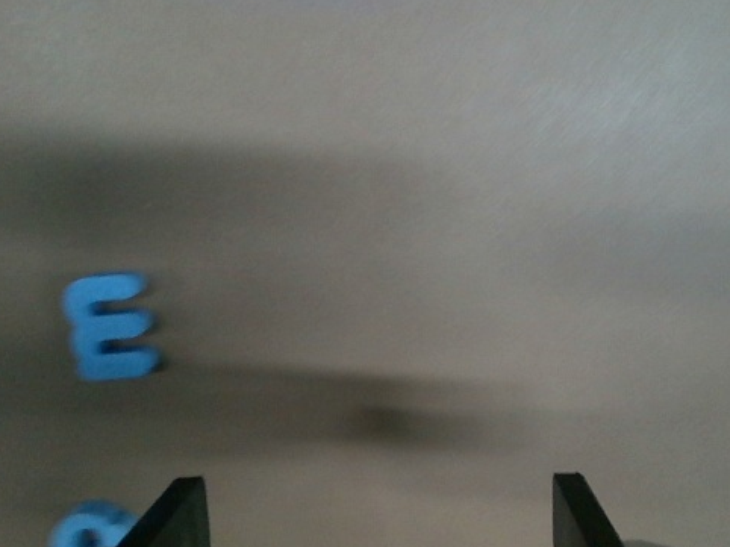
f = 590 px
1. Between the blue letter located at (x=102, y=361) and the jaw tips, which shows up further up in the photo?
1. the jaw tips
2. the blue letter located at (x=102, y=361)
2. the blue letter located at (x=102, y=361)
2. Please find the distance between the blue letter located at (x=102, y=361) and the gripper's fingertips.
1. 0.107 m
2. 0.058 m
1. 0.107 m
